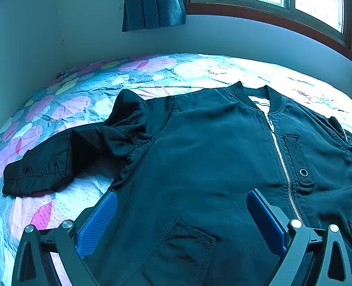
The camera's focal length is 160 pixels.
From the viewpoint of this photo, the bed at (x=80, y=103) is 38.0 cm away.
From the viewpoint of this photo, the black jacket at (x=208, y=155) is 22.5 cm away.
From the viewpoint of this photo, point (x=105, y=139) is 20.0 cm away.
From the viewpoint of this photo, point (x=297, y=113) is 28.8 cm away.
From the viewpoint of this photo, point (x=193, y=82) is 41.6 cm away.
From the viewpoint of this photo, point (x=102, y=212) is 8.7 cm away.
